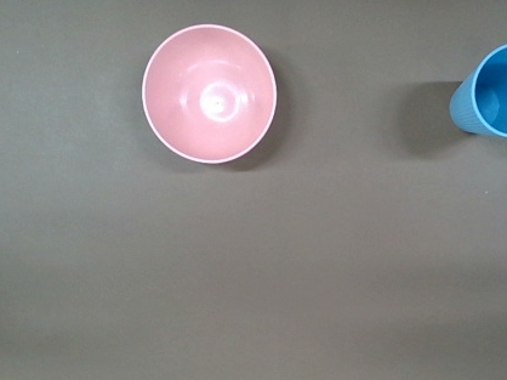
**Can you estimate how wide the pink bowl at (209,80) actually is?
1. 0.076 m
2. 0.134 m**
2

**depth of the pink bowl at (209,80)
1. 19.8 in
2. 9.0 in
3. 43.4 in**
1

